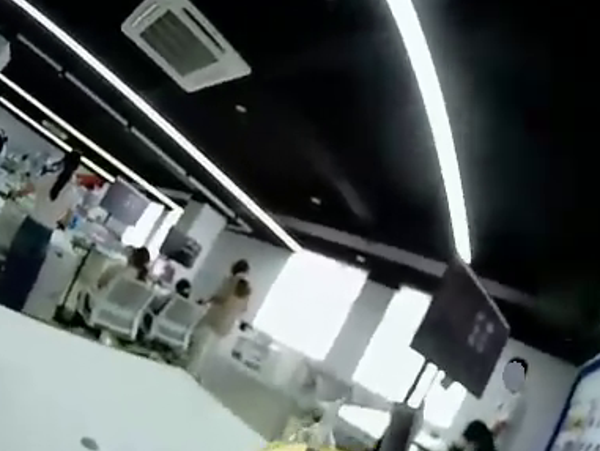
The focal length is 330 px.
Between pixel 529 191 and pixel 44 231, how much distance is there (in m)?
3.591

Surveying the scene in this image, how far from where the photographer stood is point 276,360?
419.5cm

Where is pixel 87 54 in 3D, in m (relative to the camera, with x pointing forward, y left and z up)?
(2.656, 2.200, 1.940)

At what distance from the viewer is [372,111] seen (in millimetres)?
2203

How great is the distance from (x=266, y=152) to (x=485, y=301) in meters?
2.826

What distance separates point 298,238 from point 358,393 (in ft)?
9.233

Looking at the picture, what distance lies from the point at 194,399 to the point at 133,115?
447.5cm

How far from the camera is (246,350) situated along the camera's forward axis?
426.1 centimetres

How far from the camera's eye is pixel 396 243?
405.5 centimetres

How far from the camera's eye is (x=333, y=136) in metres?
2.702

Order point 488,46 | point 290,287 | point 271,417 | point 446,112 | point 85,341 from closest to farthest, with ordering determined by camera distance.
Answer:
point 85,341
point 271,417
point 488,46
point 446,112
point 290,287

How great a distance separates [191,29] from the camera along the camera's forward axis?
5.926ft

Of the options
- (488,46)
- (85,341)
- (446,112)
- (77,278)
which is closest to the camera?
(85,341)

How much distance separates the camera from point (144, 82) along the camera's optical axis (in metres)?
3.047

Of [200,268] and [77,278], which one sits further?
[200,268]

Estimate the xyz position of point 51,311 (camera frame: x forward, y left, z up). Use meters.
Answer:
(2.356, 2.291, -0.637)

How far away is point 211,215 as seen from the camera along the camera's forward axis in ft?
21.217

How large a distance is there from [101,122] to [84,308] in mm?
3927

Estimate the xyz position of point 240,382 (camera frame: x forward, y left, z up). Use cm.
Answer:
(122.2, 24.9, -62.0)

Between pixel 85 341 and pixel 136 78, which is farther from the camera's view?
pixel 136 78

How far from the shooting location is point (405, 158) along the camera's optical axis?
249.6 centimetres

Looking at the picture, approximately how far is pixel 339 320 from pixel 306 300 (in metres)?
0.731

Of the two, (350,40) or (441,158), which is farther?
(441,158)
